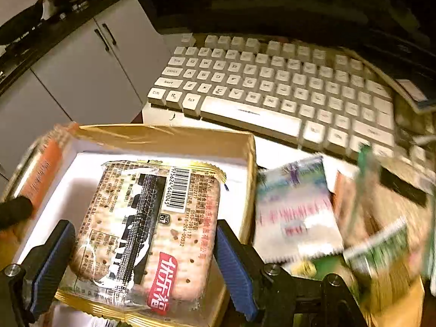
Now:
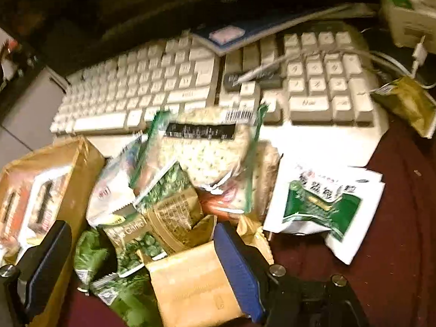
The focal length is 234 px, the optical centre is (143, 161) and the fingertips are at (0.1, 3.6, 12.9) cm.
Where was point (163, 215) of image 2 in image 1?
[392, 279]
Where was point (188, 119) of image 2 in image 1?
[393, 170]
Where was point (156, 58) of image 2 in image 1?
[326, 67]
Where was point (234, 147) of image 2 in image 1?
[427, 217]
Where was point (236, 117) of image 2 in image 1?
[426, 185]
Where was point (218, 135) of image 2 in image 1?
[416, 199]
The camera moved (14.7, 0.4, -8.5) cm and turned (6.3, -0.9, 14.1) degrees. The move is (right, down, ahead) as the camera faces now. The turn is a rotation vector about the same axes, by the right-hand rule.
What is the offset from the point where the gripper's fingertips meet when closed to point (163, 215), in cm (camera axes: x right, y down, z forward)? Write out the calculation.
Match in image 1: (392, 279)
Lens distortion: too large to triangulate
Depth ≈ 13.9 cm
Right of the camera = (x - centre x) × depth / focal length = (163 - 143) × 13.9 / 234 = 1.2 cm
Down from the camera = (y - centre y) × depth / focal length = (215 - 161) × 13.9 / 234 = 3.2 cm
From the fingertips = (right, down, depth) - fingertips = (1.2, 3.2, 13.9) - (0.1, 3.6, 12.9) = (1.1, -0.4, 1.0) cm
Between the fingers? maybe
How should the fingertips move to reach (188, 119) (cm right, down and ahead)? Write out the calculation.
Match in image 1: (393, 170)
Lens distortion: too large to triangulate
Depth ≈ 17.8 cm
Right of the camera = (x - centre x) × depth / focal length = (188 - 143) × 17.8 / 234 = 3.4 cm
Down from the camera = (y - centre y) × depth / focal length = (119 - 161) × 17.8 / 234 = -3.2 cm
From the fingertips = (right, down, depth) - fingertips = (3.4, -3.2, 17.8) - (0.1, 3.6, 12.9) = (3.3, -6.8, 4.9) cm
Between the fingers? no
